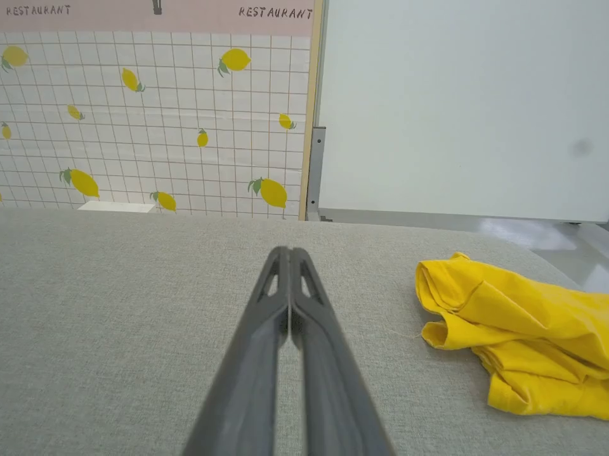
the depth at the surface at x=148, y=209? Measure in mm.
Maybe 931 millimeters.
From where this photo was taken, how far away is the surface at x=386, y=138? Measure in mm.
Looks like 1054 millimeters.
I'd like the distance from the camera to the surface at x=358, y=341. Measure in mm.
The surface at x=358, y=341 sits about 253 millimeters away.
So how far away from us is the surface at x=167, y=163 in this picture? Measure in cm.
Roughly 89.4 centimeters.
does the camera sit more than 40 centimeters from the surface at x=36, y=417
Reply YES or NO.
NO
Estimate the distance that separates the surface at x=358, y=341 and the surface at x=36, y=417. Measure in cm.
Approximately 22.3 centimeters.
